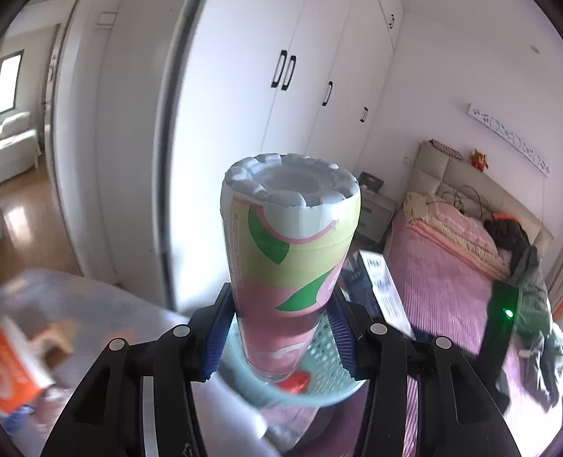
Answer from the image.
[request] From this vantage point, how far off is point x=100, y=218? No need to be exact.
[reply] 0.8 m.
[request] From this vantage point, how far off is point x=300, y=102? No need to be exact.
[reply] 0.7 m.
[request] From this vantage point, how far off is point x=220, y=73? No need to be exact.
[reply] 0.4 m.
